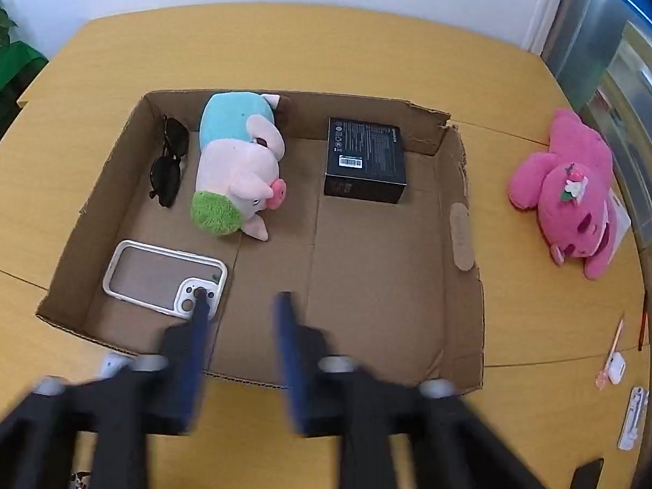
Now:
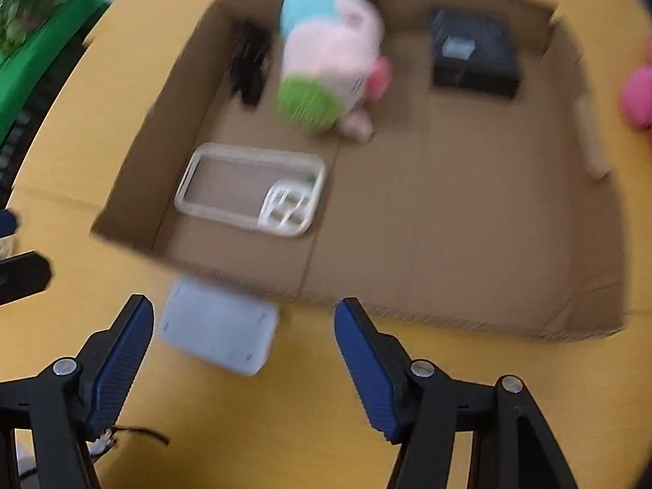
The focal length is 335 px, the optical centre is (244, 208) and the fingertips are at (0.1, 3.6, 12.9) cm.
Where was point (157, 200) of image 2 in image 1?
[86, 288]
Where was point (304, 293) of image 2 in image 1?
[211, 371]
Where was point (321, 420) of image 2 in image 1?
[236, 468]
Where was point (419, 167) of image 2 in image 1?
[307, 265]
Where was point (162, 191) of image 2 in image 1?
[91, 280]
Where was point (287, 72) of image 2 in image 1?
[200, 185]
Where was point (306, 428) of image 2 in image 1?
[225, 474]
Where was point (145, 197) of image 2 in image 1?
[76, 286]
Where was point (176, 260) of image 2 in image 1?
[103, 339]
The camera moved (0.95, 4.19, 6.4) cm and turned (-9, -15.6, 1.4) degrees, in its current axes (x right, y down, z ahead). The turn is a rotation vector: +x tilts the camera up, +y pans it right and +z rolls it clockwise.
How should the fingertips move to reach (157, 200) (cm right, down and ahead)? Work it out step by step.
In image 1: (86, 288)
Lens distortion: too large to triangulate
Depth ≈ 33.5 cm
Right of the camera ≈ -8.9 cm
Down from the camera ≈ -0.9 cm
From the fingertips = (right, down, depth) - fingertips = (-8.9, -0.9, 33.5) - (0.1, 3.6, 12.9) = (-9.0, -4.5, 20.6) cm
Between the fingers? no
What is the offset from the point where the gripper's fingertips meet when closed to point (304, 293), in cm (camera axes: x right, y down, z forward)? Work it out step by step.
In image 1: (211, 371)
Lens distortion: too large to triangulate
Depth ≈ 25.9 cm
Right of the camera ≈ 4.9 cm
Down from the camera ≈ 6.8 cm
From the fingertips = (right, down, depth) - fingertips = (4.9, 6.8, 25.9) - (0.1, 3.6, 12.9) = (4.8, 3.2, 13.0) cm
Between the fingers? no
